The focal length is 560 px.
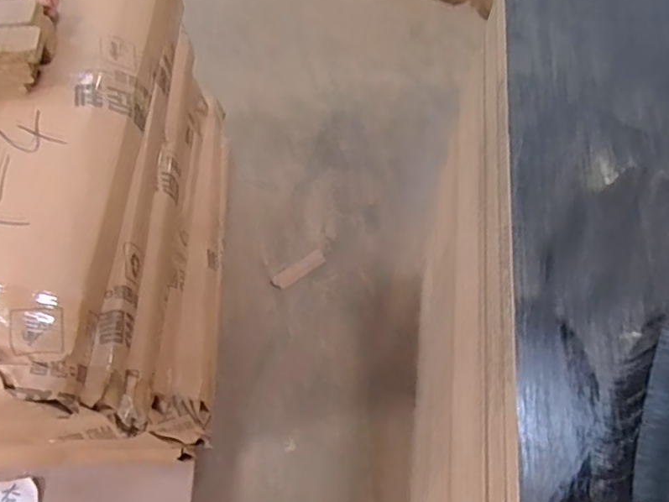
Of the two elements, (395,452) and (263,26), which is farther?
(263,26)

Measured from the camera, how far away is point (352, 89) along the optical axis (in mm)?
2014

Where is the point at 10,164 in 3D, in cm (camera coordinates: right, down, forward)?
(-44.0, -11.7, 73.6)

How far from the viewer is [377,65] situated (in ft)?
6.860

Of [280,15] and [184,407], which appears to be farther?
[280,15]

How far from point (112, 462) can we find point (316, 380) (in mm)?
534

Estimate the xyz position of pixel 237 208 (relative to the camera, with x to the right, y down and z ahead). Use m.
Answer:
(-0.290, -0.125, 1.647)

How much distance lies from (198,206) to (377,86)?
102.1cm

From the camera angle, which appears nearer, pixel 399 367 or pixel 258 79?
pixel 399 367

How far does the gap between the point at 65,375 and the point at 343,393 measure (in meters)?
0.895

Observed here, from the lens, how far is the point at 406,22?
2221 millimetres

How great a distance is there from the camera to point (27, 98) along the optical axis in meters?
0.802

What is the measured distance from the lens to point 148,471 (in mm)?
1164

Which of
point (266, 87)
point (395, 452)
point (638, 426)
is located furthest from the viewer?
point (266, 87)

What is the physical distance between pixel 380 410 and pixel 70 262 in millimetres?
906

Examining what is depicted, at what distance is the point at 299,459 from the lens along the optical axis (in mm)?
1355

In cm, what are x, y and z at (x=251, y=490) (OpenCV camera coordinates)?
(-20.1, 57.9, 132.0)

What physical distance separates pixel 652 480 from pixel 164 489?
988mm

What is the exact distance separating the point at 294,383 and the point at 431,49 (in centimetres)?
138.3

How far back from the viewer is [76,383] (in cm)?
64.3

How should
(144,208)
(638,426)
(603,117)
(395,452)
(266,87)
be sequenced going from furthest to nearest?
1. (266,87)
2. (395,452)
3. (144,208)
4. (603,117)
5. (638,426)

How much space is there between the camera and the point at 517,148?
668mm

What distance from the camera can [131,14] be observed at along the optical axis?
917mm
